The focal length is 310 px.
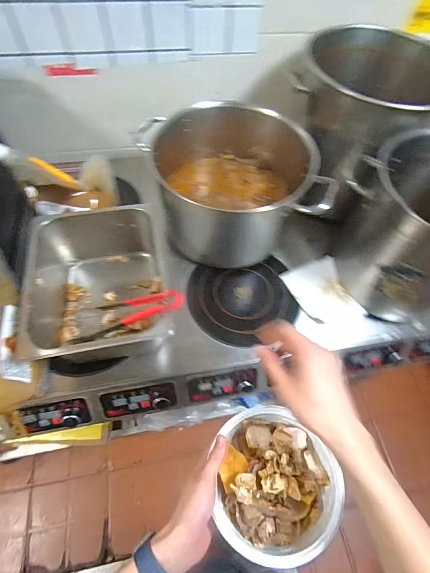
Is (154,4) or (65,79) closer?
(154,4)

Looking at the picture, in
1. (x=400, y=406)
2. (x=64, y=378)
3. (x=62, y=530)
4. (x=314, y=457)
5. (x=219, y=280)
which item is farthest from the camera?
(x=400, y=406)

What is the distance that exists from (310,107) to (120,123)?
55.4cm

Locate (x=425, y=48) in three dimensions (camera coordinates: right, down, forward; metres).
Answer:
(0.487, -0.551, 0.720)

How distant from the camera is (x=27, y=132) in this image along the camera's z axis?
907 mm

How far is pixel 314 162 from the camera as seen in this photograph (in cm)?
67.7

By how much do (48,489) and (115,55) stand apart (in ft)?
5.058

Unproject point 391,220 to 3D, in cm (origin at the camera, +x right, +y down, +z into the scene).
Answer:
(35.2, -13.2, 62.2)

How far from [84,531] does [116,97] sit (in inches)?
60.55

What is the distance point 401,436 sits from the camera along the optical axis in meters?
1.426

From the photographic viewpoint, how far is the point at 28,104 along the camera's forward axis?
0.854m

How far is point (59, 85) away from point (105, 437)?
1.134 meters

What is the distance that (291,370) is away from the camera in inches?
13.77

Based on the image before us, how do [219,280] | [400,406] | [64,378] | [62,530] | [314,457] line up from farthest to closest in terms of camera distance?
[400,406] → [62,530] → [219,280] → [64,378] → [314,457]

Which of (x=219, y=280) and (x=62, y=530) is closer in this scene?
(x=219, y=280)

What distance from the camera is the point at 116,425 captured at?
124.3 cm

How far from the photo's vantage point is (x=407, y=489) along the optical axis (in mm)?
1380

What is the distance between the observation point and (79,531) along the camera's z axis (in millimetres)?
1206

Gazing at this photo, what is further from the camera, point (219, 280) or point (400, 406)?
point (400, 406)

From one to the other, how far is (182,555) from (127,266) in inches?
23.82

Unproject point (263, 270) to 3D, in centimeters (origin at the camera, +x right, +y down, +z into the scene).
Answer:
(12.6, -4.2, 81.3)

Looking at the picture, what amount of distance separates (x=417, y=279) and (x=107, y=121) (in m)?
0.916

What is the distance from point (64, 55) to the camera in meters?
0.791
